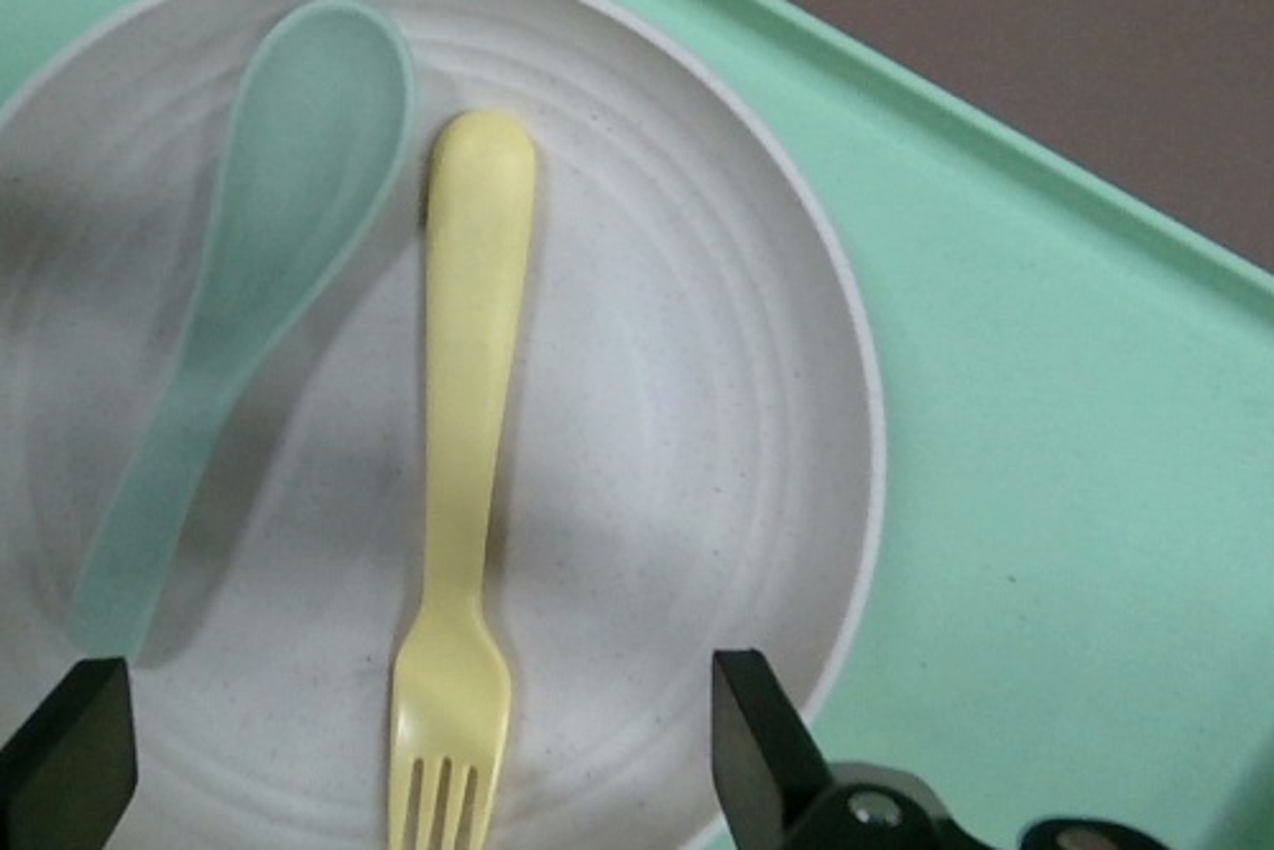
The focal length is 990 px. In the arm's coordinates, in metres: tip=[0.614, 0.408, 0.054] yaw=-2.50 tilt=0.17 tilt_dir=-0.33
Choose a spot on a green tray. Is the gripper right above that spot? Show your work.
Green tray: pixel (1078, 644)
Going straight down, the gripper lands at: (458, 616)
Gap right in the picture ≈ 0.130 m
Gap up in the picture ≈ -0.008 m
Picture right, in the arm's axes = (cos(yaw), sin(yaw)) = (cos(-2.50), sin(-2.50)) = (-0.801, -0.598)
Picture up, in the arm's axes = (-sin(yaw), cos(yaw)) = (0.598, -0.801)
Move = gap right * picture right + gap up * picture up = 0.130 * (-0.801, -0.598) + (-0.008) * (0.598, -0.801) = (-0.109, -0.071) m
Target = tip + move = (0.614, 0.408) + (-0.109, -0.071) = (0.505, 0.337) m
Length of the move = sqrt((-0.109)^2 + (-0.071)^2) = 0.130 m
Lined up (within 0.02 m)? 0.130 >= 0.02, so no
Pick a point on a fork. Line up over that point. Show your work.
Fork: pixel (453, 687)
Going straight down, the gripper lands at: (458, 616)
Gap right in the picture ≈ -0.001 m
Gap up in the picture ≈ -0.015 m
Picture right, in the arm's axes = (cos(yaw), sin(yaw)) = (cos(-2.50), sin(-2.50)) = (-0.801, -0.598)
Picture up, in the arm's axes = (-sin(yaw), cos(yaw)) = (0.598, -0.801)
Move = gap right * picture right + gap up * picture up = -0.001 * (-0.801, -0.598) + (-0.015) * (0.598, -0.801) = (-0.008, 0.013) m
Target = tip + move = (0.614, 0.408) + (-0.008, 0.013) = (0.606, 0.421) m
Length of the move = sqrt((-0.008)^2 + 0.013^2) = 0.015 m
Lined up to begin with (within 0.02 m)? 0.015 < 0.02, so yes
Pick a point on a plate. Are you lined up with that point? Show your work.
Plate: pixel (693, 450)
Going straight down, the gripper lands at: (458, 616)
Gap right in the picture ≈ 0.050 m
Gap up in the picture ≈ 0.034 m
Picture right, in the arm's axes = (cos(yaw), sin(yaw)) = (cos(-2.50), sin(-2.50)) = (-0.801, -0.598)
Picture up, in the arm's axes = (-sin(yaw), cos(yaw)) = (0.598, -0.801)
Move = gap right * picture right + gap up * picture up = 0.050 * (-0.801, -0.598) + 0.034 * (0.598, -0.801) = (-0.020, -0.057) m
Target = tip + move = (0.614, 0.408) + (-0.020, -0.057) = (0.594, 0.351) m
Length of the move = sqrt((-0.020)^2 + (-0.057)^2) = 0.060 m
Lined up (within 0.02 m)? 0.060 >= 0.02, so no
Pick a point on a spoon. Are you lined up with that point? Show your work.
Spoon: pixel (322, 100)
Going straight down, the gripper lands at: (458, 616)
Gap right in the picture ≈ -0.025 m
Gap up in the picture ≈ 0.106 m
Picture right, in the arm's axes = (cos(yaw), sin(yaw)) = (cos(-2.50), sin(-2.50)) = (-0.801, -0.598)
Picture up, in the arm's axes = (-sin(yaw), cos(yaw)) = (0.598, -0.801)
Move = gap right * picture right + gap up * picture up = -0.025 * (-0.801, -0.598) + 0.106 * (0.598, -0.801) = (0.083, -0.070) m
Target = tip + move = (0.614, 0.408) + (0.083, -0.070) = (0.697, 0.338) m
Length of the move = sqrt(0.083^2 + (-0.070)^2) = 0.109 m
Lined up (within 0.02 m)? 0.109 >= 0.02, so no
